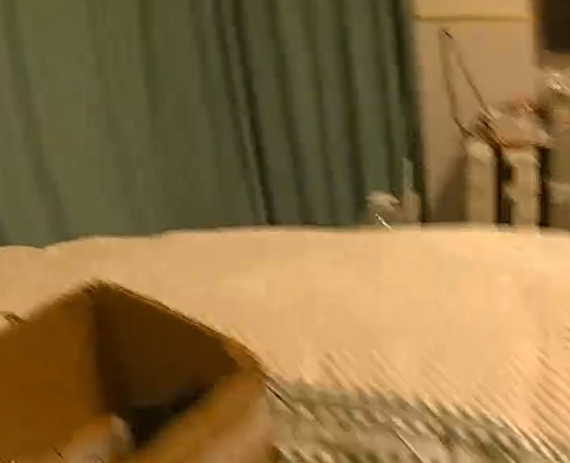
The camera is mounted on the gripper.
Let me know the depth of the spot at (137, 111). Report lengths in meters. ~1.801 m.
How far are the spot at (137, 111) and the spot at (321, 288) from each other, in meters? ~1.477 m.
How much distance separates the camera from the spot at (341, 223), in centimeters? ~253.3 cm.
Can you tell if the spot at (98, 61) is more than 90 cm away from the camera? Yes.
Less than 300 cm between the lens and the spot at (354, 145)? Yes.
